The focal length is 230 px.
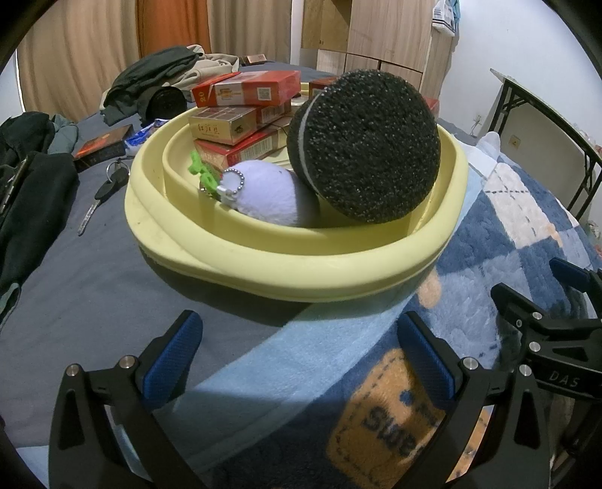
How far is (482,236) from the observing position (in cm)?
12.7

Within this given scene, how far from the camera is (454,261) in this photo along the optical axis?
11.8cm

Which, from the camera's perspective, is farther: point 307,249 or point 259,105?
point 259,105

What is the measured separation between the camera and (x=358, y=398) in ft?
0.249

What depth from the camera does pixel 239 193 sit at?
10.3 cm

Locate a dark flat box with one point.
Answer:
[104,145]

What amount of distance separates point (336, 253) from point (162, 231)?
8.1 centimetres

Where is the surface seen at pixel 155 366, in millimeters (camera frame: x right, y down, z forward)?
(-49, 41, 61)

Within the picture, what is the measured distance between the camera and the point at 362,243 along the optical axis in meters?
0.102

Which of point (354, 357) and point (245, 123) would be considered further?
point (245, 123)

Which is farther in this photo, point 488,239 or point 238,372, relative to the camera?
point 488,239

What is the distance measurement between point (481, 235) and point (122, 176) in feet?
0.991

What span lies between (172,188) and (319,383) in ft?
0.461

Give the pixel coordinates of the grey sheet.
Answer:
(94, 293)

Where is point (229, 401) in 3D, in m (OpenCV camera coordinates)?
(-0.027, 0.060, 0.073)

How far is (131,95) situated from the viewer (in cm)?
25.4

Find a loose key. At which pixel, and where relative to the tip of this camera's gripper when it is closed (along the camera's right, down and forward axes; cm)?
(102,198), offset (-17.2, -7.9, 1.5)

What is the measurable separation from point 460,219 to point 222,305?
0.538 feet

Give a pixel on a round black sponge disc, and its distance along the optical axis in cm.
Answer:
(371,145), 7.9 cm

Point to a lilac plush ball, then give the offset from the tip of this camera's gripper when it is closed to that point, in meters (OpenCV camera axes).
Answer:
(269, 192), offset (-0.013, -0.060, -0.027)

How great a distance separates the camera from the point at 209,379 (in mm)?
79

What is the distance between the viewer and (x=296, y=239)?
0.324ft
